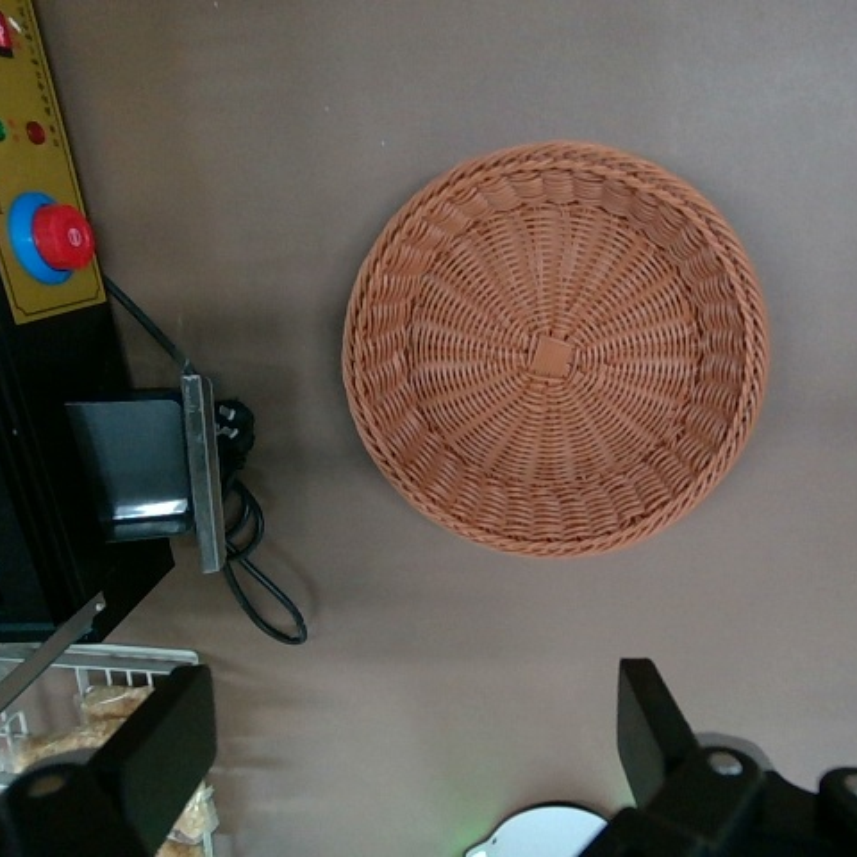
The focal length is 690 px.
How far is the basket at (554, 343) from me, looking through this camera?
51.2 centimeters
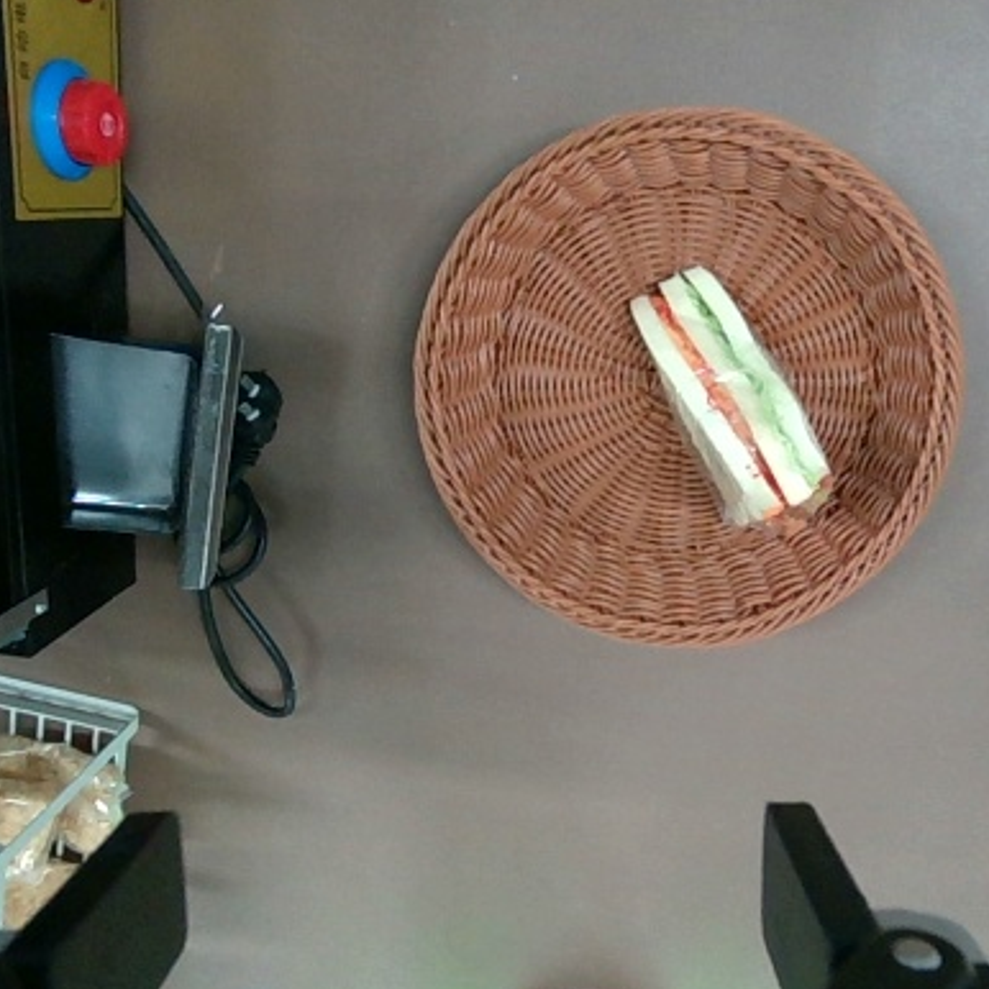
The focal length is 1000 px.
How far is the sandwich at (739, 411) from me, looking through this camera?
49.3 centimeters
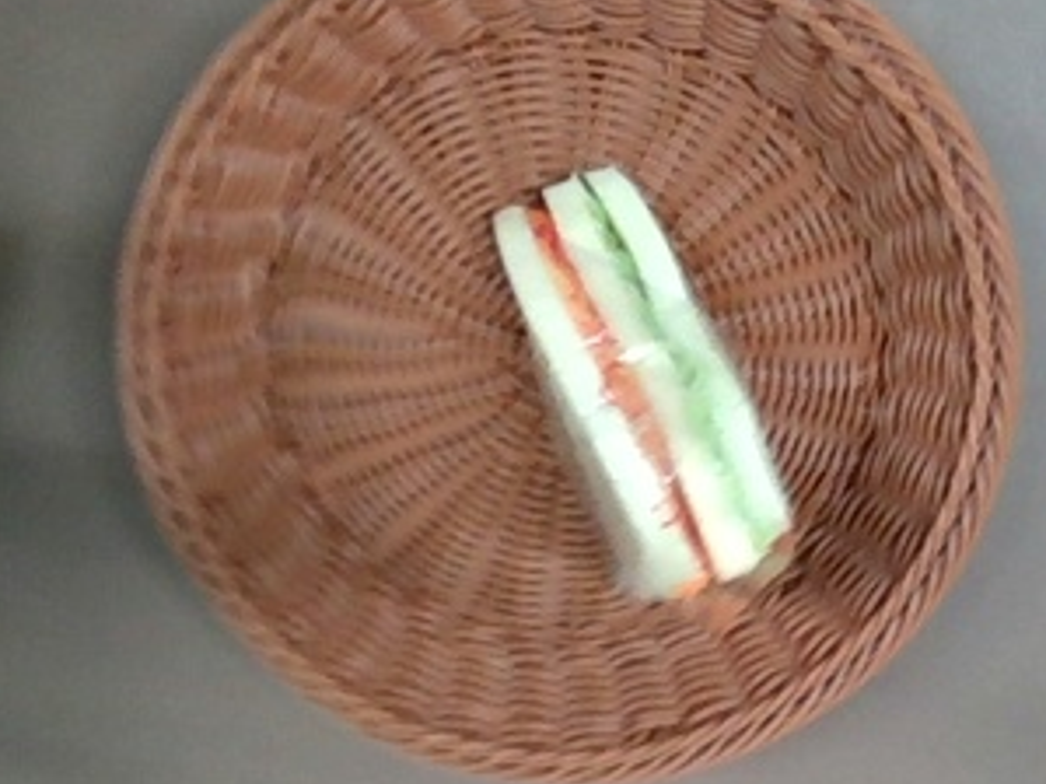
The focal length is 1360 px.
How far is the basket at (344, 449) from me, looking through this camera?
49.5 centimeters
